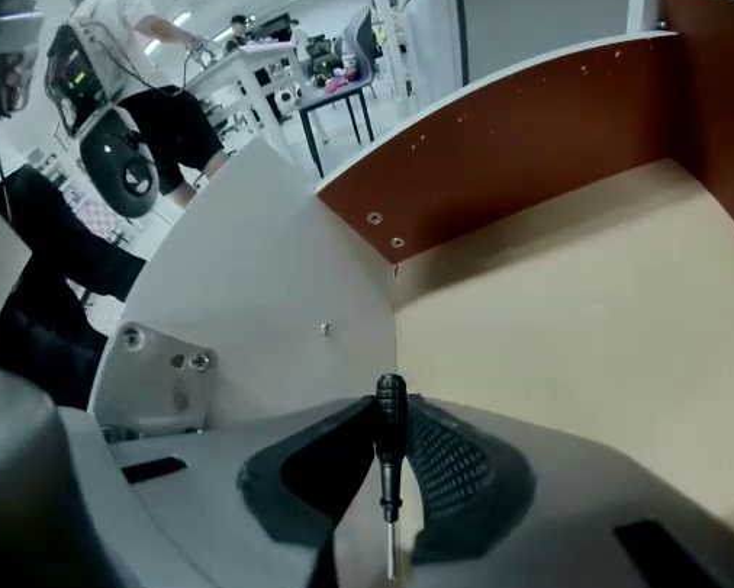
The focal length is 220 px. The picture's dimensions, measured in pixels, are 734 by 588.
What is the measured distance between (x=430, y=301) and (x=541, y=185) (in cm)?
13.4

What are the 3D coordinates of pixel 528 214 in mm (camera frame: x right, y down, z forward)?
(130, -64, 142)

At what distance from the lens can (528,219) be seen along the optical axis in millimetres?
141

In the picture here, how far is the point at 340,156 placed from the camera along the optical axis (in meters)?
1.348

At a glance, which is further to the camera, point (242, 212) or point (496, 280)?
point (496, 280)

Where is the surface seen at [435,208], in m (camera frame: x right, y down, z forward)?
(0.055, -0.070, 0.164)

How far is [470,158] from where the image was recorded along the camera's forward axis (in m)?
0.126

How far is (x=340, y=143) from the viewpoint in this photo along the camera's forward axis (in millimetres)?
1449

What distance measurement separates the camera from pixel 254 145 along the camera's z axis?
12.6 centimetres

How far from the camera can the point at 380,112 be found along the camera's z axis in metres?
1.549

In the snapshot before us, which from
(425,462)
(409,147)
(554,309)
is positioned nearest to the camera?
(425,462)

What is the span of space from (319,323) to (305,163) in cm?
159.3

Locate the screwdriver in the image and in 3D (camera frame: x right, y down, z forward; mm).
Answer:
(389, 463), at (10, 91, 101)

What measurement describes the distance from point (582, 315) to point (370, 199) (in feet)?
0.543

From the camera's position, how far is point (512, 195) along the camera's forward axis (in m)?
0.142

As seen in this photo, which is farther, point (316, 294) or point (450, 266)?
point (450, 266)

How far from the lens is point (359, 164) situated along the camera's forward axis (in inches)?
5.52

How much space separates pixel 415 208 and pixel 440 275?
0.198ft
